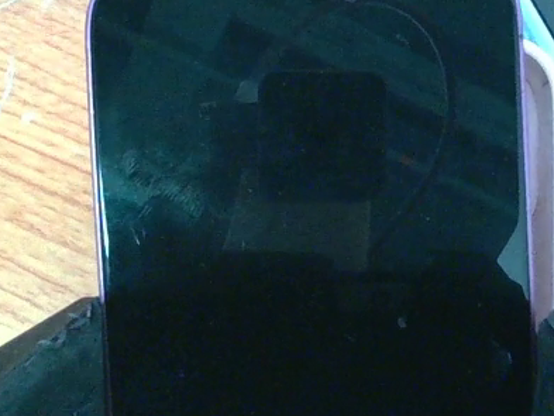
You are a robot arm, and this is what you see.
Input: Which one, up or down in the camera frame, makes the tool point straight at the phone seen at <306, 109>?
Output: up
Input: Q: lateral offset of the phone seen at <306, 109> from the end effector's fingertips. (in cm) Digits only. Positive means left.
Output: +0.3
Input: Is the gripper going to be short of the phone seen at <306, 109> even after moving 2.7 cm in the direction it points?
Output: Nope
